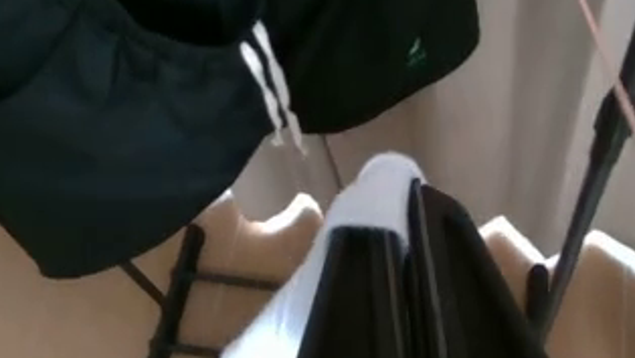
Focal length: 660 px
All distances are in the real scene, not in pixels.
- I'd like to know the distance between the spot at pixel (170, 253) and the spot at pixel (53, 211).
- 36.0 inches.
- I'd like to know the distance between the spot at pixel (476, 55) and the spot at pixel (581, 11).
- 6.7 inches.
- I'd like to know the distance between the spot at pixel (435, 53) and the spot at pixel (271, 27).
- 9.7 inches.
- In terms of depth, which comes first from the camera: the spot at pixel (53, 211) or the spot at pixel (435, 53)?
- The spot at pixel (53, 211).
